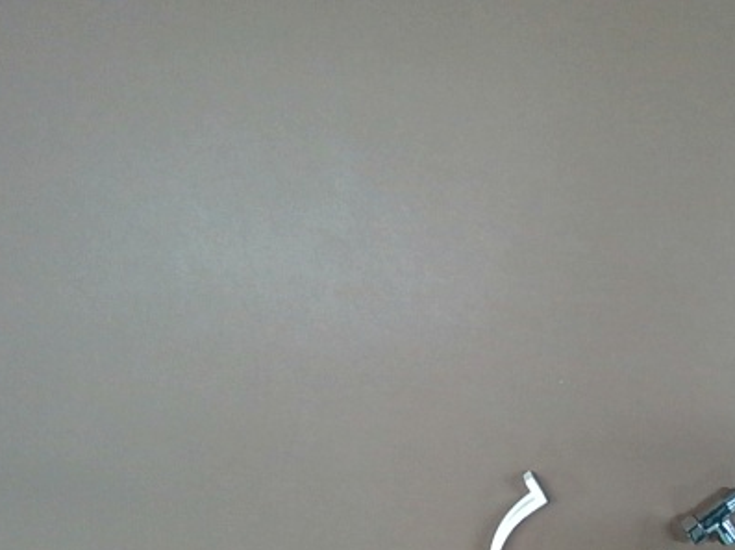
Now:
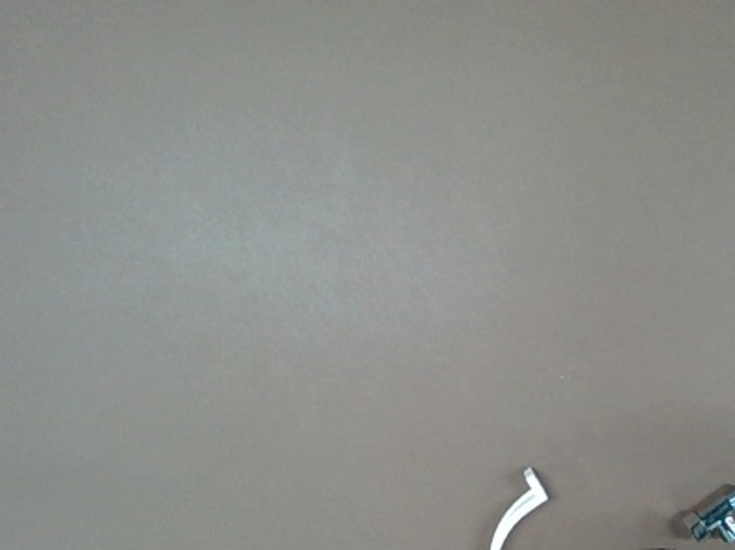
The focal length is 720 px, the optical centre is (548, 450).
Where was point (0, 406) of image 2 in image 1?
[5, 410]
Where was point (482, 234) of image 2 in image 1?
[482, 239]
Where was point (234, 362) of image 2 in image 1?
[236, 365]
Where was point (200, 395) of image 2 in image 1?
[203, 398]
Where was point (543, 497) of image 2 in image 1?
[542, 500]
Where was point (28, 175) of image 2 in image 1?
[34, 181]
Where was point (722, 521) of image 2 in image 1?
[720, 524]
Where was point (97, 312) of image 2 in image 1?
[101, 316]
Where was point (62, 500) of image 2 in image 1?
[65, 503]
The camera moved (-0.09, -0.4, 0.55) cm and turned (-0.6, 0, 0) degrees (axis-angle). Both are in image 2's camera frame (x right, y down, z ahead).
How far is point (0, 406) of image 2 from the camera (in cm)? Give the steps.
Match in image 1: (5, 410)
Lens distortion: small
Corrected for the turn = (5, 410) rotated by (0.6, 0, 0) degrees = (5, 402)
Disparity in x = 5 − 0 = 5 px, too small to triangulate
Estimated depth ≈ 60.3 cm
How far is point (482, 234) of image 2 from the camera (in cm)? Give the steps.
Match in image 1: (482, 239)
Lens distortion: small
Corrected for the turn = (482, 239) rotated by (0.6, 0, 0) degrees = (482, 231)
Disparity in y = 231 − 234 = -3 px, too small to triangulate
Estimated depth ≈ 58.9 cm
